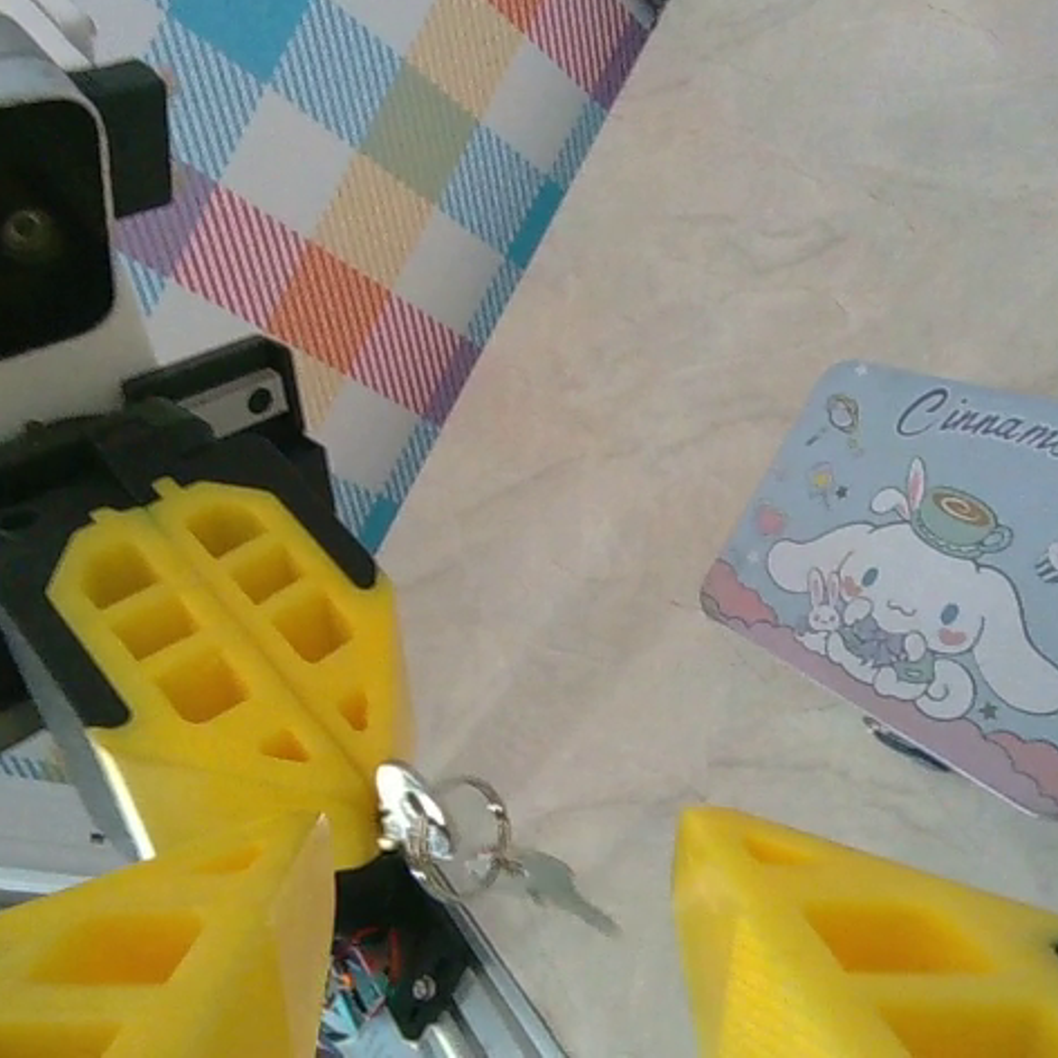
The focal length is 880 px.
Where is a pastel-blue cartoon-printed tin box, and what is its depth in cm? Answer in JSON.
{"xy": [989, 574], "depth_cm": 30.5}
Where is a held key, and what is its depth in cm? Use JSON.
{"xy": [388, 796], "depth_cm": 12.0}
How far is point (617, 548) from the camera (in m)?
0.563
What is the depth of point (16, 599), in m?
0.126
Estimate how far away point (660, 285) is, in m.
0.630
